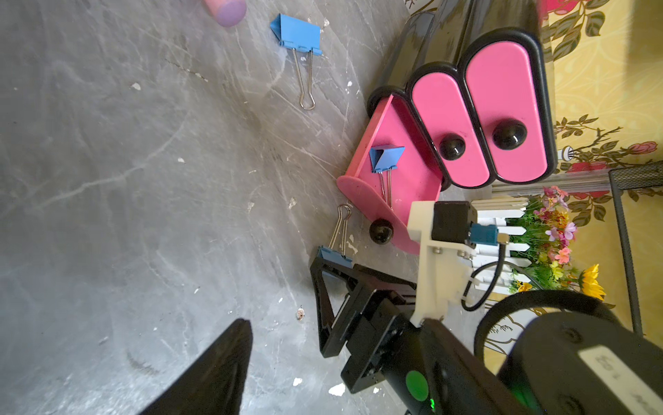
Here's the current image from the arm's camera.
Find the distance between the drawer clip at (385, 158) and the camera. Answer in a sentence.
The range from the camera to the drawer clip at (385, 158) is 30.2 cm.
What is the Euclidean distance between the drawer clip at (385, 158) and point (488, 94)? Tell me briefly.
Straight-line distance, the drawer clip at (385, 158) to point (488, 94): 12.2 cm.
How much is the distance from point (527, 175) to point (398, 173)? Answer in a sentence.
The real-world distance between point (527, 175) and point (398, 173) is approximately 15.9 cm.
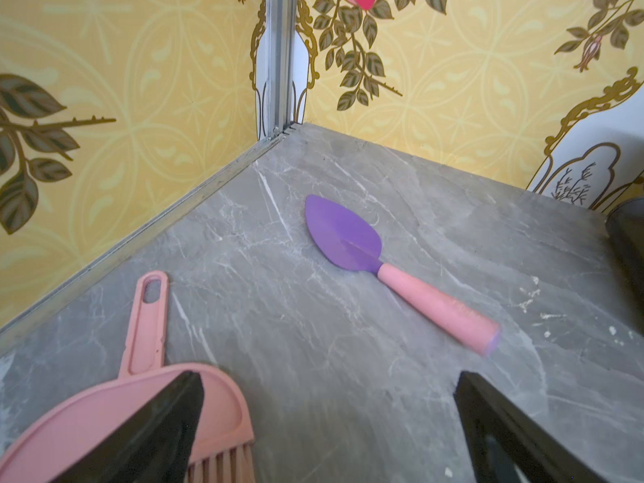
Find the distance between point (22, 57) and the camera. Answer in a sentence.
The range from the camera to point (22, 57) is 18.6 cm.
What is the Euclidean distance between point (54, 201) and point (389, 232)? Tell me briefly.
Straight-line distance, point (54, 201) to point (389, 232): 32.1 cm.
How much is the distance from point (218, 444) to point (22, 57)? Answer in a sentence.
The real-world distance between point (218, 444) and point (22, 57) is approximately 27.4 cm.
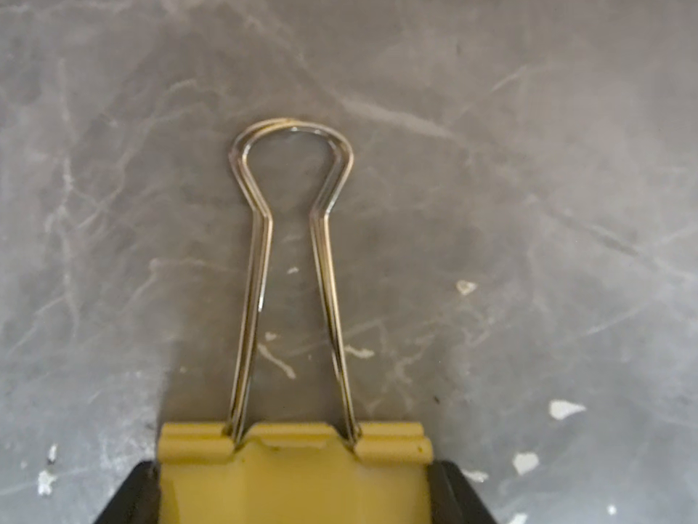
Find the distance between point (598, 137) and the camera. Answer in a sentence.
The range from the camera to point (598, 137) is 9.3 cm.
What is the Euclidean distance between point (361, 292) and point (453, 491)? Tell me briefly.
Straight-line distance, point (361, 292) to point (453, 491): 3.5 cm.
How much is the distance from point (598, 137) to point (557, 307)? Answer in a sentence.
The real-world distance between point (598, 137) and point (557, 307) is approximately 3.0 cm.
